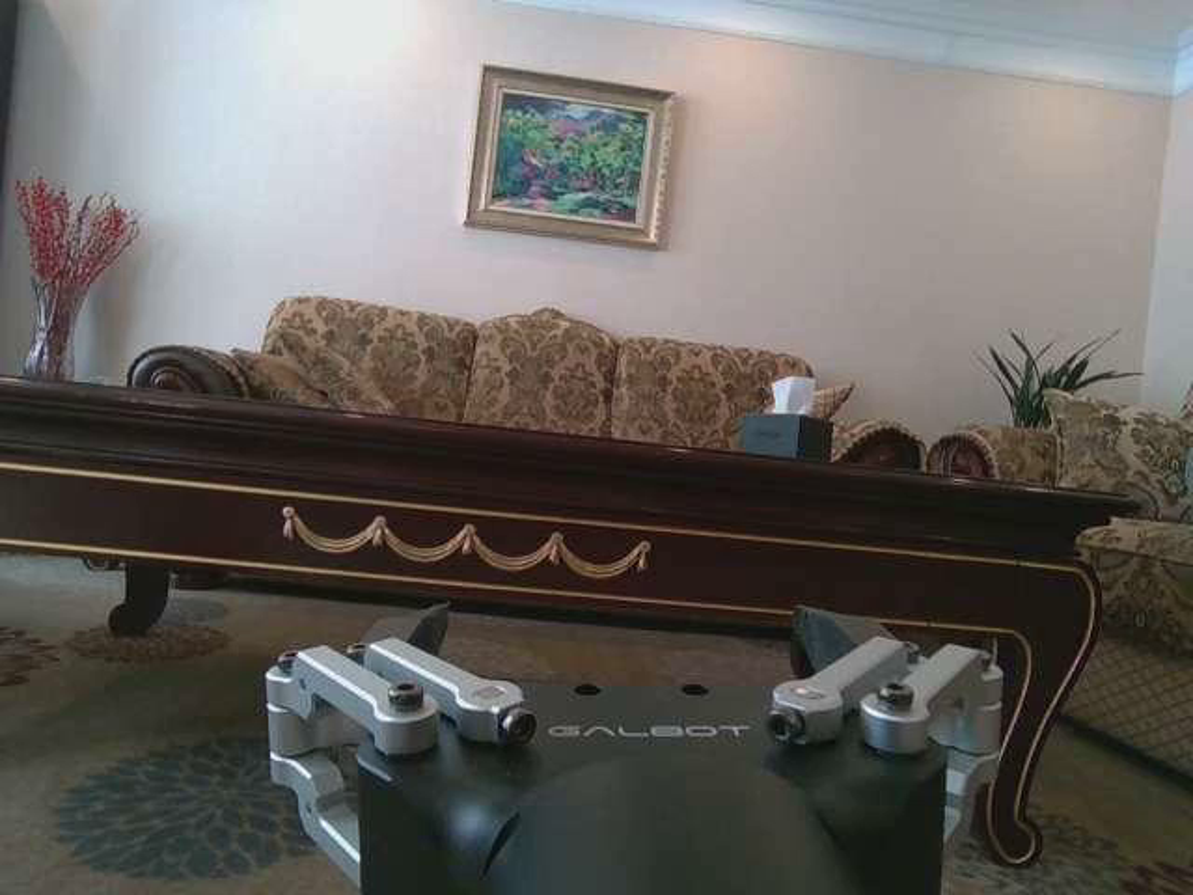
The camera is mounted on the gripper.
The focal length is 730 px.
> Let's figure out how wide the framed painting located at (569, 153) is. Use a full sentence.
Edge to edge, the framed painting located at (569, 153) spans 78 centimeters.
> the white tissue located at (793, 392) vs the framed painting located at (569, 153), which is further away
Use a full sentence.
Out of the white tissue located at (793, 392) and the framed painting located at (569, 153), the one further from the camera is the framed painting.
